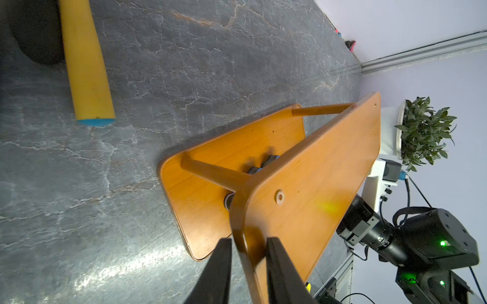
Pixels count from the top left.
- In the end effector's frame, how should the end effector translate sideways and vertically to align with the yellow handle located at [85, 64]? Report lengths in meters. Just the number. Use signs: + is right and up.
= [-0.122, 0.084]
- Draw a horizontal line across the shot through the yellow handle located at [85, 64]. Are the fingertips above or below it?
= below
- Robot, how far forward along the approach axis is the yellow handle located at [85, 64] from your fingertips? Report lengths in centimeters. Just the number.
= 8.1
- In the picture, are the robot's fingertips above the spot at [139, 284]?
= yes
